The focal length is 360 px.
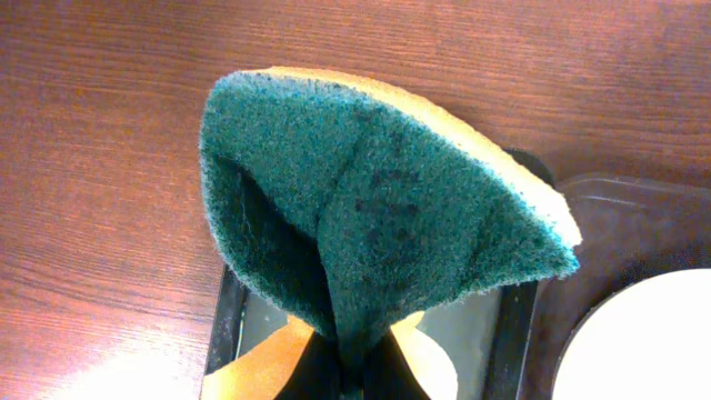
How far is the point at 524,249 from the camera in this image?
61 millimetres

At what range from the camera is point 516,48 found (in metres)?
0.258

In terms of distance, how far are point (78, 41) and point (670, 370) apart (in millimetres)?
491

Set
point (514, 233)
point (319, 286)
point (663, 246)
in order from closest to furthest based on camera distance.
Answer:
point (514, 233) < point (319, 286) < point (663, 246)

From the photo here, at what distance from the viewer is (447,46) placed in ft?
0.858

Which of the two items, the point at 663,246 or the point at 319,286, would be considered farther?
the point at 663,246

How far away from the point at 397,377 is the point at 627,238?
25.6cm

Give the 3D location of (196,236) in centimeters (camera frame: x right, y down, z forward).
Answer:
(-11.9, 2.6, 26.6)

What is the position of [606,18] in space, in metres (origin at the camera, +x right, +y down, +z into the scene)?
(0.178, -0.130, 0.255)

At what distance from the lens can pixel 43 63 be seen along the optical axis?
0.280 meters

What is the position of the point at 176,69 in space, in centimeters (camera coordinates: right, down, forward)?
(-13.7, -10.0, 27.3)

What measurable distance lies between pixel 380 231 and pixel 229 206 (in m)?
0.030

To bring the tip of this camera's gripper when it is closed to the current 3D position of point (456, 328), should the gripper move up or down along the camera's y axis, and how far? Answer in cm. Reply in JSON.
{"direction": "down", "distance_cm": 5.4}

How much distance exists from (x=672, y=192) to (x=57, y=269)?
1.449ft

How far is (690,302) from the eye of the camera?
237 millimetres

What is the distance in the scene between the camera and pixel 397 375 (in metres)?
0.061

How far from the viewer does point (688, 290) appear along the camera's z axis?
0.771ft

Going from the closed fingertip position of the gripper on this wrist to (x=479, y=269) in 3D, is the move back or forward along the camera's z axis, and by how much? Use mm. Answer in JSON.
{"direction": "back", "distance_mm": 29}

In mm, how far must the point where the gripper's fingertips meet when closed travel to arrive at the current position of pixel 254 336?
186

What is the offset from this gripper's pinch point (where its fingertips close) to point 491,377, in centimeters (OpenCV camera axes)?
(9.1, 8.4, 14.4)

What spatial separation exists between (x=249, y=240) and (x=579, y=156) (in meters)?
0.255

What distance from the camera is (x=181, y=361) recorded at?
26.3cm

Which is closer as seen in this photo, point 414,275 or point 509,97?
point 414,275

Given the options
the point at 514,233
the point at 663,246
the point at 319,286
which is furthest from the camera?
the point at 663,246

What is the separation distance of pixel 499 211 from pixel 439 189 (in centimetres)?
1.1

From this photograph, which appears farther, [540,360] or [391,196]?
[540,360]

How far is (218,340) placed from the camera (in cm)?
22.9
